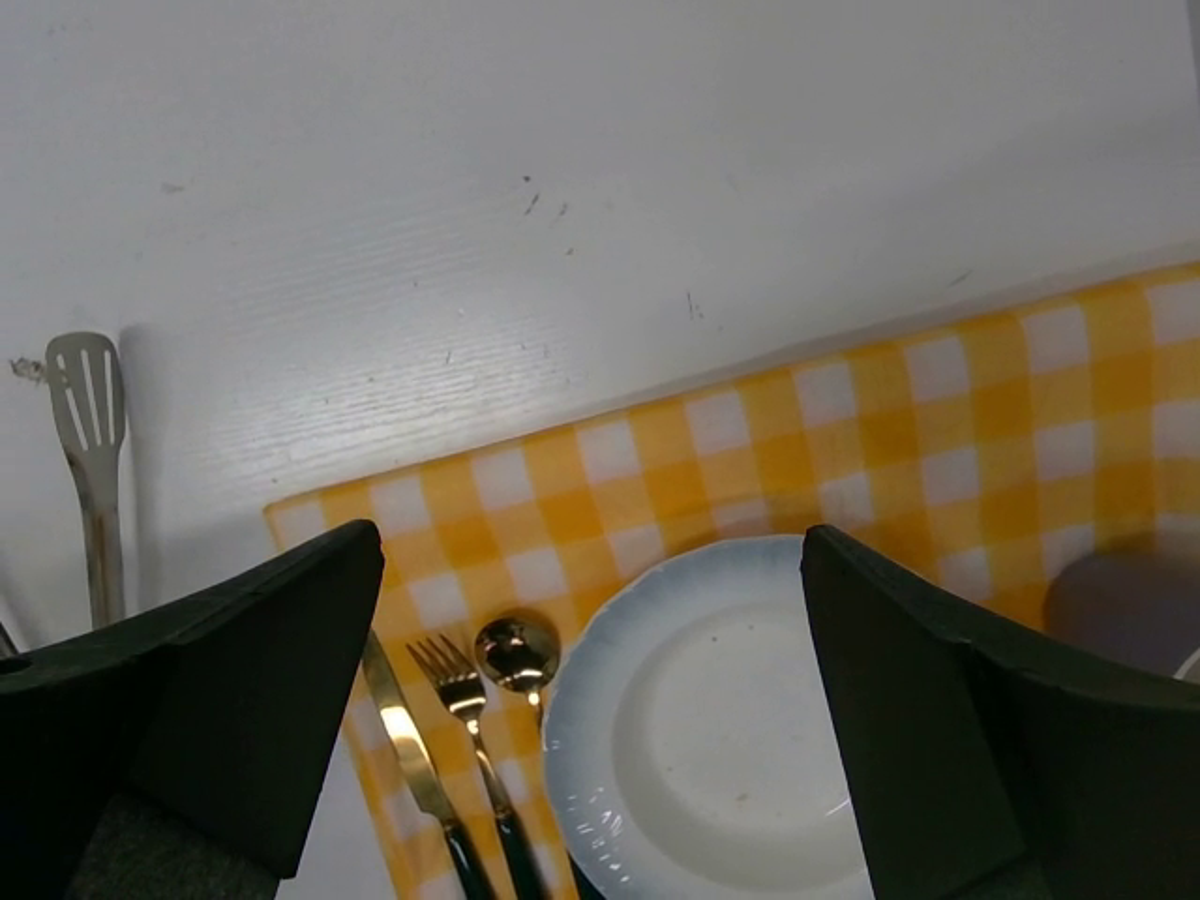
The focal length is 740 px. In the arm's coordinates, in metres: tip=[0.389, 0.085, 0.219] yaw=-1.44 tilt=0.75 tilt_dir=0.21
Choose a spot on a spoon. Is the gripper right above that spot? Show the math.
Spoon: at (518, 651)
Going straight down, the gripper lands at: (639, 436)
Error right in the picture ≈ -0.057 m
Error up in the picture ≈ -0.104 m
Picture right, in the arm's axes = (cos(yaw), sin(yaw)) = (cos(-1.44), sin(-1.44)) = (0.130, -0.991)
Picture up, in the arm's axes = (-sin(yaw), cos(yaw)) = (0.991, 0.130)
Move = error right × picture right + error up × picture up = -0.057 × (0.130, -0.991) + (-0.104) × (0.991, 0.130) = (-0.110, 0.043) m
New position = tip + move = (0.389, 0.085) + (-0.110, 0.043) = (0.279, 0.128) m
Distance to move = √((-0.110)² + 0.043²) = 0.118 m
Lined up (within 0.02 m)? 0.118 ≥ 0.02, so no
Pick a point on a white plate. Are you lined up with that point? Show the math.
White plate: at (698, 779)
Going straight down, the gripper lands at: (639, 436)
Error right in the picture ≈ 0.029 m
Error up in the picture ≈ -0.171 m
Picture right, in the arm's axes = (cos(yaw), sin(yaw)) = (cos(-1.44), sin(-1.44)) = (0.130, -0.991)
Picture up, in the arm's axes = (-sin(yaw), cos(yaw)) = (0.991, 0.130)
Move = error right × picture right + error up × picture up = 0.029 × (0.130, -0.991) + (-0.171) × (0.991, 0.130) = (-0.166, -0.051) m
New position = tip + move = (0.389, 0.085) + (-0.166, -0.051) = (0.223, 0.034) m
Distance to move = √((-0.166)² + (-0.051)²) = 0.174 m
Lined up (within 0.02 m)? 0.174 ≥ 0.02, so no
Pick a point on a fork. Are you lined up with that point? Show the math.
Fork: at (452, 674)
Going straight down, the gripper lands at: (639, 436)
Error right in the picture ≈ -0.092 m
Error up in the picture ≈ -0.120 m
Picture right, in the arm's axes = (cos(yaw), sin(yaw)) = (cos(-1.44), sin(-1.44)) = (0.130, -0.991)
Picture up, in the arm's axes = (-sin(yaw), cos(yaw)) = (0.991, 0.130)
Move = error right × picture right + error up × picture up = -0.092 × (0.130, -0.991) + (-0.120) × (0.991, 0.130) = (-0.131, 0.076) m
New position = tip + move = (0.389, 0.085) + (-0.131, 0.076) = (0.258, 0.161) m
Distance to move = √((-0.131)² + 0.076²) = 0.151 m
Lined up (within 0.02 m)? 0.151 ≥ 0.02, so no
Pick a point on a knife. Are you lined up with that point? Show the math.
Knife: at (419, 769)
Going straight down, the gripper lands at: (639, 436)
Error right in the picture ≈ -0.113 m
Error up in the picture ≈ -0.174 m
Picture right, in the arm's axes = (cos(yaw), sin(yaw)) = (cos(-1.44), sin(-1.44)) = (0.130, -0.991)
Picture up, in the arm's axes = (-sin(yaw), cos(yaw)) = (0.991, 0.130)
Move = error right × picture right + error up × picture up = -0.113 × (0.130, -0.991) + (-0.174) × (0.991, 0.130) = (-0.187, 0.089) m
New position = tip + move = (0.389, 0.085) + (-0.187, 0.089) = (0.202, 0.174) m
Distance to move = √((-0.187)² + 0.089²) = 0.207 m
Lined up (within 0.02 m)? 0.207 ≥ 0.02, so no
